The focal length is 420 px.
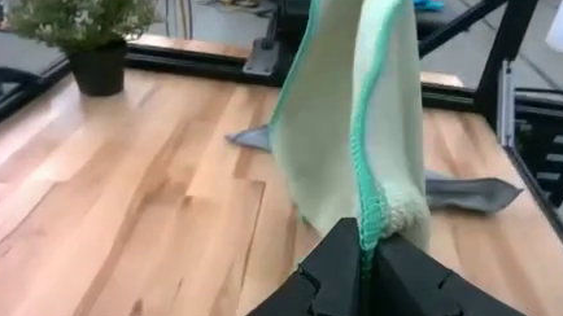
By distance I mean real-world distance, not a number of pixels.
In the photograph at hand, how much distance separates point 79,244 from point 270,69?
0.42 m

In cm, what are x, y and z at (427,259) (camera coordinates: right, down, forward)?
(2.8, 1.9, 7.7)

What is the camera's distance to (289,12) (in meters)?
0.66

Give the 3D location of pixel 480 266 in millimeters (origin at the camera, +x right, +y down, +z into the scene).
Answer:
(215, 117, 433)

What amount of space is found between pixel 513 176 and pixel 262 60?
457mm

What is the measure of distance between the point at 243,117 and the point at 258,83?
0.12 m

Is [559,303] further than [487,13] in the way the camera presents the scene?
No

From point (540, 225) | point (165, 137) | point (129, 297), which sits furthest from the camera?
point (165, 137)

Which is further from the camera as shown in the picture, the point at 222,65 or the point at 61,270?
the point at 222,65

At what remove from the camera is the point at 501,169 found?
0.58 metres

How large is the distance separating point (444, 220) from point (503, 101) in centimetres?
31.3

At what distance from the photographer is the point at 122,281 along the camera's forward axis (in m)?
0.40

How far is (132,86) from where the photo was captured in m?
0.71

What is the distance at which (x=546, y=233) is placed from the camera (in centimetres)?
47.6

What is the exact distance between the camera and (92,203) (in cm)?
48.6

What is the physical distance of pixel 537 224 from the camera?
1.600 ft

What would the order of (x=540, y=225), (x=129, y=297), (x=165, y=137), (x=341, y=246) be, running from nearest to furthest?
(x=341, y=246) < (x=129, y=297) < (x=540, y=225) < (x=165, y=137)

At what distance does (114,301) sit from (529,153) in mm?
781

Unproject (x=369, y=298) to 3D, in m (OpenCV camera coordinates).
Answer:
(0.019, 0.031, 0.090)

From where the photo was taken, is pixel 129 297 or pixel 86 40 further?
pixel 86 40

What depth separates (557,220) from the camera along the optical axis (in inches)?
19.37

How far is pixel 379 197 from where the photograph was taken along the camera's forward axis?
0.322 ft
